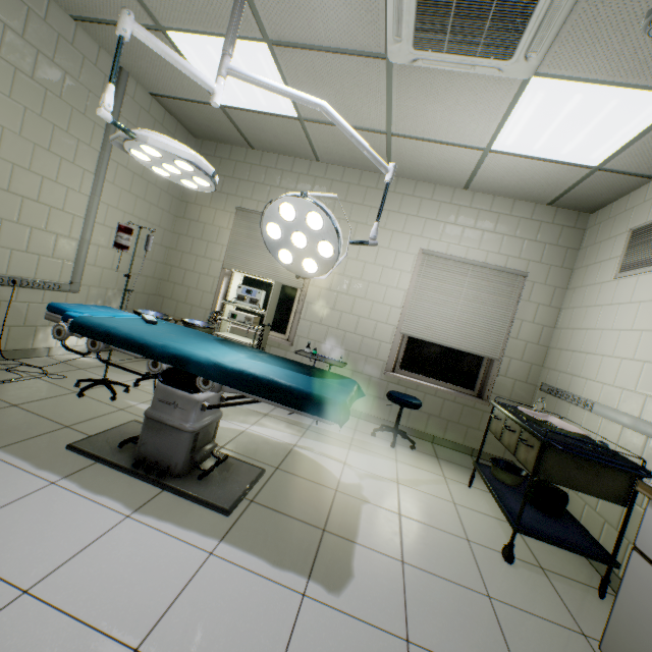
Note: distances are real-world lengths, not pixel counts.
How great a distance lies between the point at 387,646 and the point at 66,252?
436cm

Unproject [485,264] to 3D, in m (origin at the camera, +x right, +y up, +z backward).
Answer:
(2.02, 0.78, -4.12)

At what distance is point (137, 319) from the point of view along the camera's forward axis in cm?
246

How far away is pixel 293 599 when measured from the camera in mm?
1518

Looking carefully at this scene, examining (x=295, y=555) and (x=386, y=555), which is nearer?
(x=295, y=555)

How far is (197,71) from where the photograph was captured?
2016 millimetres

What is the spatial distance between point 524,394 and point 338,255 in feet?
10.9

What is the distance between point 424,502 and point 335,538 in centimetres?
106

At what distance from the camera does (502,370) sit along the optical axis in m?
4.16

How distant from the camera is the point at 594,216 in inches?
152

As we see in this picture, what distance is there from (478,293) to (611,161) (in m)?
1.75

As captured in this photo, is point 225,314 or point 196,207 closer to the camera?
point 225,314

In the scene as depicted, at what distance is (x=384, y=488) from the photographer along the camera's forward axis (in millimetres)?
2773

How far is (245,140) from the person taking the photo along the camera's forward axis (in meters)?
4.52

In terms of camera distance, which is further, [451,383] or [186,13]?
[451,383]

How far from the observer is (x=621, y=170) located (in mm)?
3012

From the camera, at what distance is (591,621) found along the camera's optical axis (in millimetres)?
1891

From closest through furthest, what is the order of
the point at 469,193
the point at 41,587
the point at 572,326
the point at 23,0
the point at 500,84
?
the point at 41,587, the point at 500,84, the point at 23,0, the point at 572,326, the point at 469,193

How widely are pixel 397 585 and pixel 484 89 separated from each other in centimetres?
342

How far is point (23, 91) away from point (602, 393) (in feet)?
18.8

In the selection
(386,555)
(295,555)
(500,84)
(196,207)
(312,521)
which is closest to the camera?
(295,555)

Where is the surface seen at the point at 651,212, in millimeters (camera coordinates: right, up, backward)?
(2925, 1021, -2930)

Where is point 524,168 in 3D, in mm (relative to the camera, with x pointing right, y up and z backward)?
(2064, 1640, -3396)
